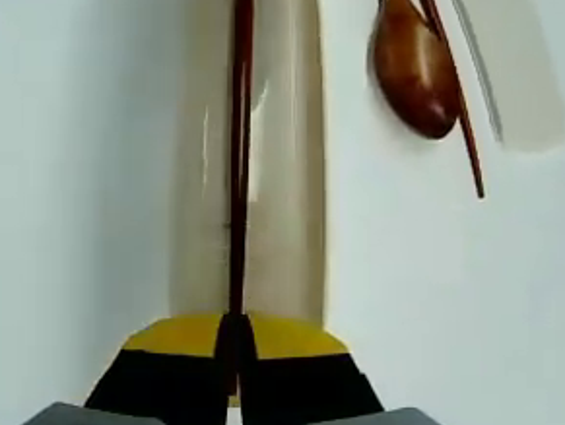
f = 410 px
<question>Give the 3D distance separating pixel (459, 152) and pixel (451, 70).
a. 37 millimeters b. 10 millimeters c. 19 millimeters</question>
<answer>a</answer>
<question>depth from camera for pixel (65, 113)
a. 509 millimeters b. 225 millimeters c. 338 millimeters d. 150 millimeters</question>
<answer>d</answer>
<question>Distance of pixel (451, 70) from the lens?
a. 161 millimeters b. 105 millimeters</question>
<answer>a</answer>
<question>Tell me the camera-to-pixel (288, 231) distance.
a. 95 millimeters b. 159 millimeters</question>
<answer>b</answer>
